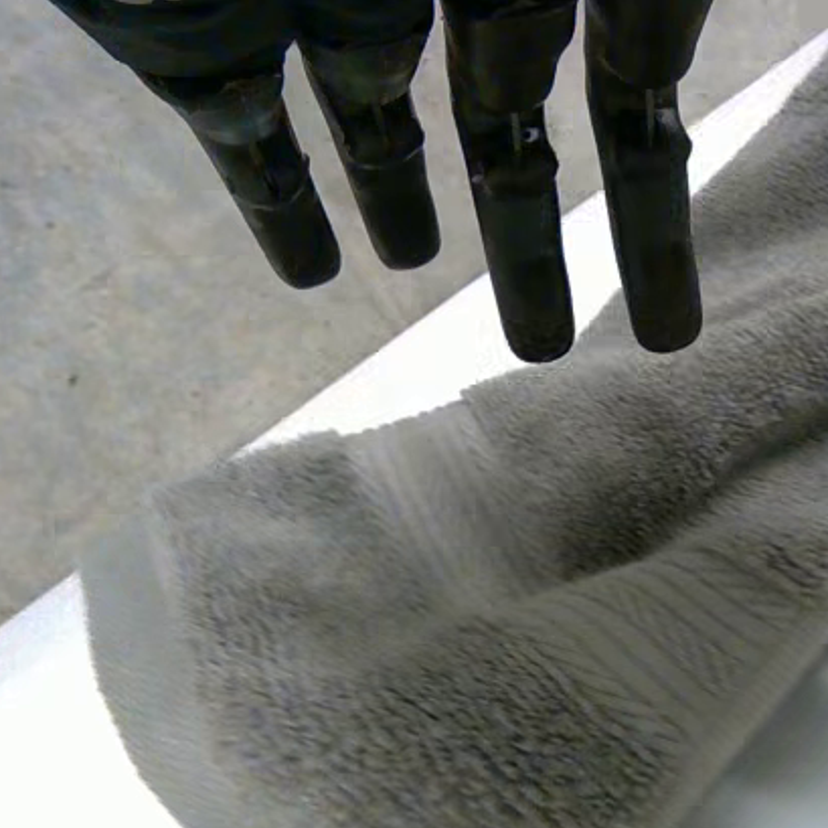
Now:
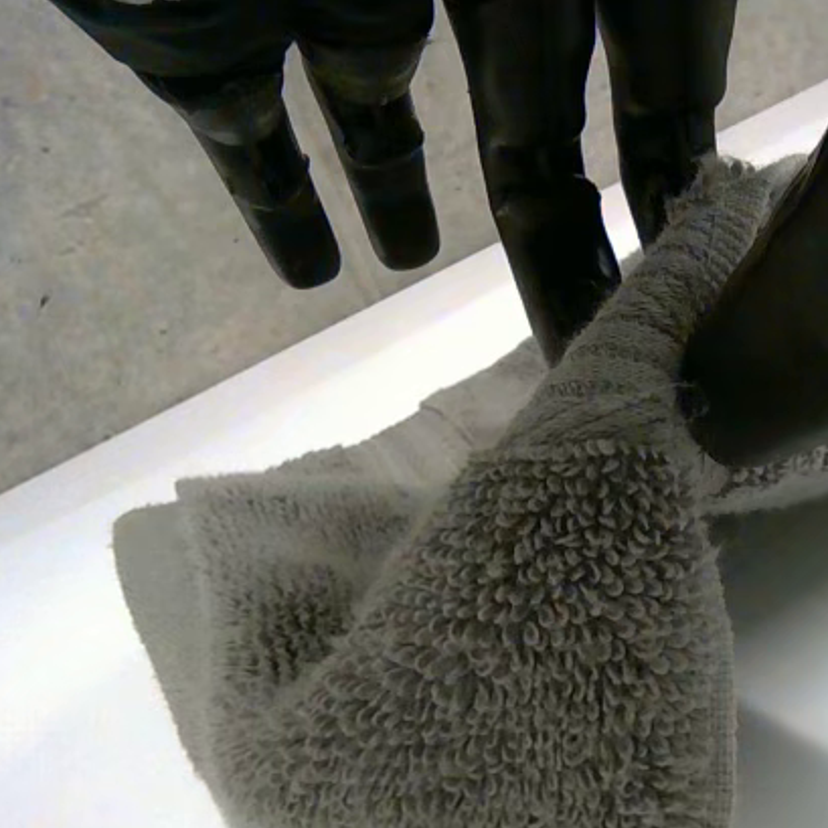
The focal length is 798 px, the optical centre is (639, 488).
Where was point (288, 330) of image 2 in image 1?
[317, 373]
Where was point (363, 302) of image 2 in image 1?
[389, 333]
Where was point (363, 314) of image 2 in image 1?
[391, 345]
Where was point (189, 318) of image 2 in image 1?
[218, 376]
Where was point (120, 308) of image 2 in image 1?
[148, 376]
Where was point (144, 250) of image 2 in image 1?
[164, 313]
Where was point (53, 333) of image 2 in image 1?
[86, 411]
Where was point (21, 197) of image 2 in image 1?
[35, 278]
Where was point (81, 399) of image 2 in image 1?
[124, 475]
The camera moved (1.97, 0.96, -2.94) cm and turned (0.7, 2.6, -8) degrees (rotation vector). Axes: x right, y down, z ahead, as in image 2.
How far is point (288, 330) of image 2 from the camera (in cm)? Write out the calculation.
In image 1: (317, 373)
Lens distortion: small
Corrected for the turn = (317, 373) rotated by (-0.7, -2.6, 8) degrees = (294, 334)
Disparity in x = 294 - 288 = 6 px, too small to triangulate
Depth ≈ 63.5 cm
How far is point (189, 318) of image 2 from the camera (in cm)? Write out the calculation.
In image 1: (218, 376)
Lens distortion: small
Corrected for the turn = (218, 376) rotated by (-0.7, -2.6, 8) degrees = (191, 322)
Disparity in y = 322 - 318 = 4 px, too small to triangulate
Depth ≈ 58.9 cm
